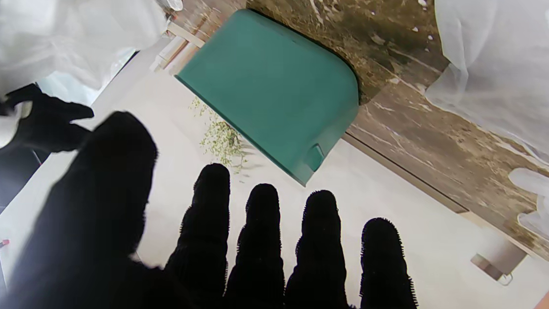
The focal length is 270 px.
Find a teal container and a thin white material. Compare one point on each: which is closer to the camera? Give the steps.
Teal container: pixel (276, 84), depth: about 32.7 cm
Thin white material: pixel (491, 87), depth: about 19.1 cm
Comparison: 19.1 < 32.7
Closer to the camera: thin white material
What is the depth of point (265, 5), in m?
0.338
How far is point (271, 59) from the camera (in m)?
0.339
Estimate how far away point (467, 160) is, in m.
0.306
